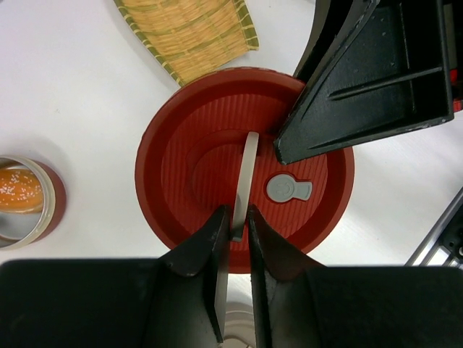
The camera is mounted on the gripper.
**Would the tool's pointing direction hit within 50 millimetres of the pale strap at (x=246, y=174)? True or false?**
true

**Along the gripper's forward direction, how far do the fingertips have left to the round red ribbed plastic lid at (x=173, y=152)? No need to be exact.**
about 22 millimetres

**Does the end effector need a leftward or rightward shift to align with the round red ribbed plastic lid at (x=173, y=152)?**
left

